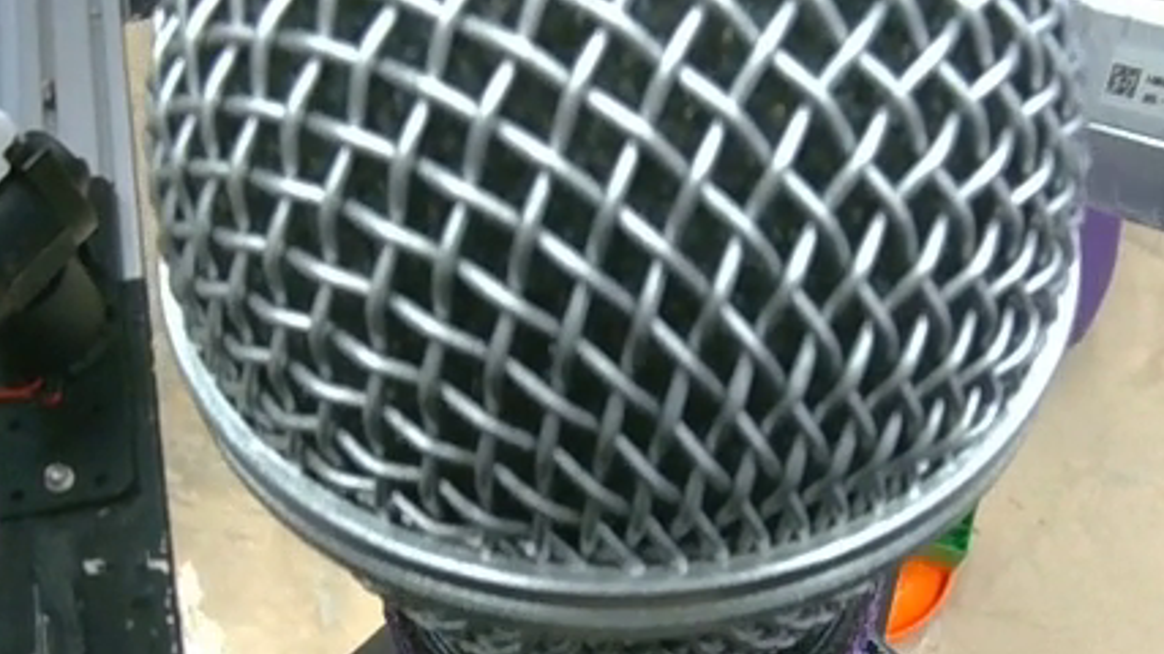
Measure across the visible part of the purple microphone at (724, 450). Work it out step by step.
Physical size ≈ 4.6 cm
Endpoints: (224, 450), (1012, 450)
Size in the image = 1012 - 224 = 788 px
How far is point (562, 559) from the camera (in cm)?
6.6
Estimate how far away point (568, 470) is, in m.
0.062
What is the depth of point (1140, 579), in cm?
57.9
